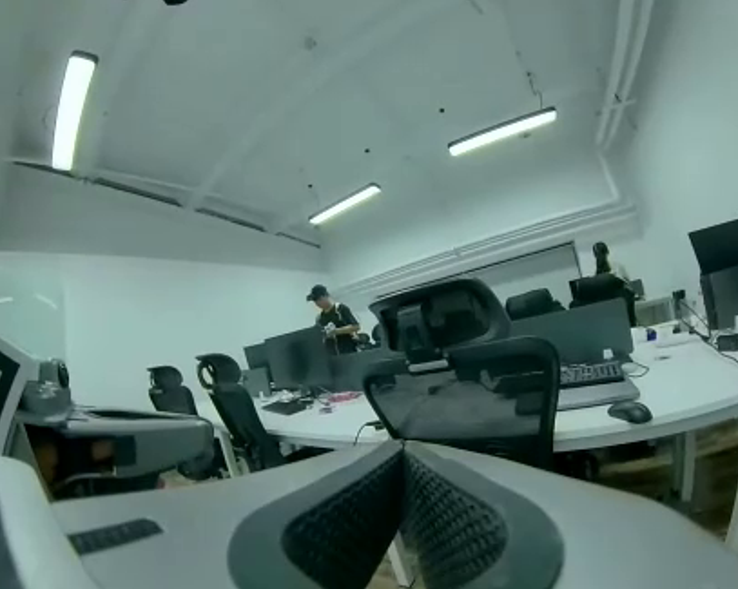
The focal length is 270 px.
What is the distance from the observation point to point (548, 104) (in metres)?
2.54

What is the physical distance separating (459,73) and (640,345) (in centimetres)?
286.3

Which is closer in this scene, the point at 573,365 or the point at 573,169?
the point at 573,365

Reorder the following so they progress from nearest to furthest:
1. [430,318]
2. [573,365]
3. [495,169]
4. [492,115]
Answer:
[430,318]
[573,365]
[492,115]
[495,169]

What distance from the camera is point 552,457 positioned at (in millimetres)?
508

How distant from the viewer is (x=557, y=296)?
3.37 meters

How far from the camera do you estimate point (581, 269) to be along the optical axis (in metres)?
3.13

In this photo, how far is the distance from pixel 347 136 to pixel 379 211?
5.456 feet

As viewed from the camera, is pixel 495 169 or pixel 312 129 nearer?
pixel 312 129

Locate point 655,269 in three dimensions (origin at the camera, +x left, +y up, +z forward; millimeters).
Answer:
(-3582, 360, 2373)

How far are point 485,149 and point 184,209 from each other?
4.41 meters

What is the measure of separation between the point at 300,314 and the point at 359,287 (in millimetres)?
1166

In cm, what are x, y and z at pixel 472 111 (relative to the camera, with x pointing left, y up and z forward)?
(-117.8, 221.0, 278.4)

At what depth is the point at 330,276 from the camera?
5405 mm

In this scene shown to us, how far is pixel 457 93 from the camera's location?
2.52m

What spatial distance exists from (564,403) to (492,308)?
396 mm

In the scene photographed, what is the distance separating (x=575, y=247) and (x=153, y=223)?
571.9cm

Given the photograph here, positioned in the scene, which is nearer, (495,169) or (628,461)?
(628,461)

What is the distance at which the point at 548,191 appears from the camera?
313.3 cm

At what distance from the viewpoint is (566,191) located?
2997 mm

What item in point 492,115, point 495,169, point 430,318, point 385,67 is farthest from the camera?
point 495,169

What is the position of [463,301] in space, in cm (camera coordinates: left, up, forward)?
(-19.7, -1.5, 55.0)

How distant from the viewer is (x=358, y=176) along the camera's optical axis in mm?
3912
